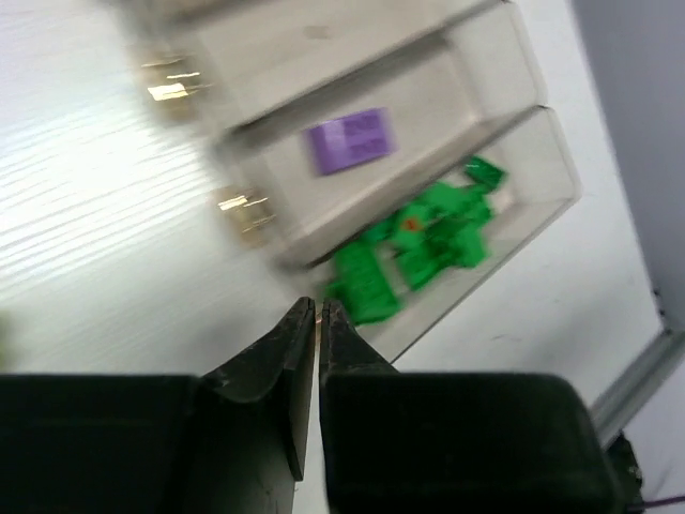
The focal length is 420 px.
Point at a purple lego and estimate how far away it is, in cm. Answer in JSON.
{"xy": [353, 139], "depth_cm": 27.7}
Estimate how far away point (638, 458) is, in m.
0.471
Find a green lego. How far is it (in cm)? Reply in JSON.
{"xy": [484, 174], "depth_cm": 33.4}
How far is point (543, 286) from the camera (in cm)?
39.7
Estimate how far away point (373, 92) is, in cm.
30.7
